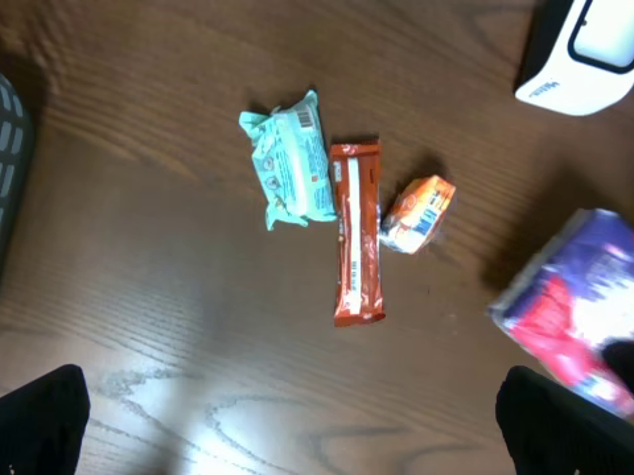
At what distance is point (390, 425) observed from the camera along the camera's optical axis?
1.501 feet

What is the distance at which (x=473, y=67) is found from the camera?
0.453m

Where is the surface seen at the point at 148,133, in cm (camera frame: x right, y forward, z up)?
(-16.2, 40.1, 9.9)

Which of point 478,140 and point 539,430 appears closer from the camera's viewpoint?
point 539,430

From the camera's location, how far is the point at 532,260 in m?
0.471

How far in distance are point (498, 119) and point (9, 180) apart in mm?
469

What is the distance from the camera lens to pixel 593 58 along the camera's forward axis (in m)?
0.402

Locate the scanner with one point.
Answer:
(598, 48)

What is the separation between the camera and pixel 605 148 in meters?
0.482

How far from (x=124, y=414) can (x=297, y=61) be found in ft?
1.277

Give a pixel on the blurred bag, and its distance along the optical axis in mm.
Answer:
(605,310), 387 mm

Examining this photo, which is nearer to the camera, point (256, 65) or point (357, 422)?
point (256, 65)

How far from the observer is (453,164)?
0.454 m

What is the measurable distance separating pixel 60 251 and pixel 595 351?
495 millimetres

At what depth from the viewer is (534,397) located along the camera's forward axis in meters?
0.083

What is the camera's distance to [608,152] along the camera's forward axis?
19.03 inches

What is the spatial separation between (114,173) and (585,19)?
45.1 cm

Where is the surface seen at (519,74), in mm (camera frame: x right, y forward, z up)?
(212, 462, 172)

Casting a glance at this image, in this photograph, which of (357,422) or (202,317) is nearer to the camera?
(202,317)
